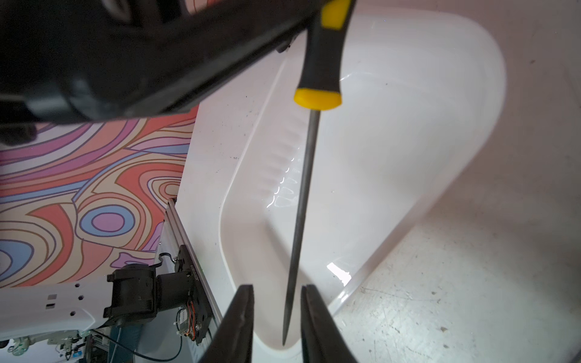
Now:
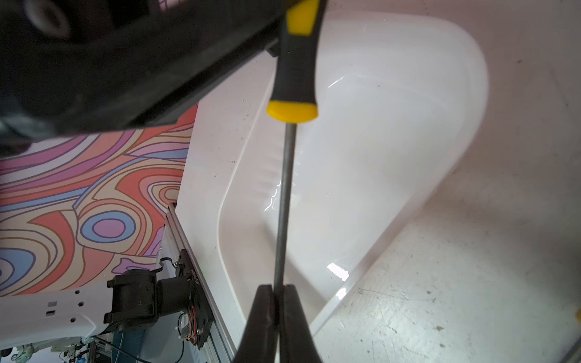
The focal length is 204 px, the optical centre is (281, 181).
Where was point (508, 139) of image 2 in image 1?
[518, 140]
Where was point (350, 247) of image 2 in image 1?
[354, 246]
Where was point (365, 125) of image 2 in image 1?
[372, 123]
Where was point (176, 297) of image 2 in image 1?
[175, 293]
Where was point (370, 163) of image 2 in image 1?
[376, 162]
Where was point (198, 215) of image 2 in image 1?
[199, 211]
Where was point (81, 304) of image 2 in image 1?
[81, 298]
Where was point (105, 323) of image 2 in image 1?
[105, 317]
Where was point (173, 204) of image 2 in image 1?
[173, 200]
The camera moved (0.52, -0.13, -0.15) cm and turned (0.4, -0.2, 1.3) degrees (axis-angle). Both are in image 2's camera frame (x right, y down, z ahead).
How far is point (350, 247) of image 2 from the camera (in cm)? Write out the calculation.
In image 1: (354, 246)
Lens distortion: small
With the camera's turn undone = (354, 246) rotated by (-0.4, 0.2, -1.3) degrees = (356, 246)
Shift in x = 356 - 350 = 6 px, too small to triangulate
Depth by eye ≈ 18.9 cm
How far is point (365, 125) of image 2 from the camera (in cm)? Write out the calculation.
In image 1: (372, 123)
Lens distortion: small
With the camera's turn undone = (372, 123) rotated by (-0.4, 0.2, -1.3) degrees = (371, 122)
Shift in x = 371 - 365 = 6 px, too small to triangulate
Depth by eye ≈ 19.0 cm
